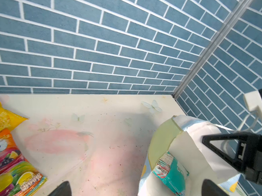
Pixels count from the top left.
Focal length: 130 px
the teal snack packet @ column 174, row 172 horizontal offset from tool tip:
119mm to the right
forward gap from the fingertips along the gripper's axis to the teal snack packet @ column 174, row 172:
214mm
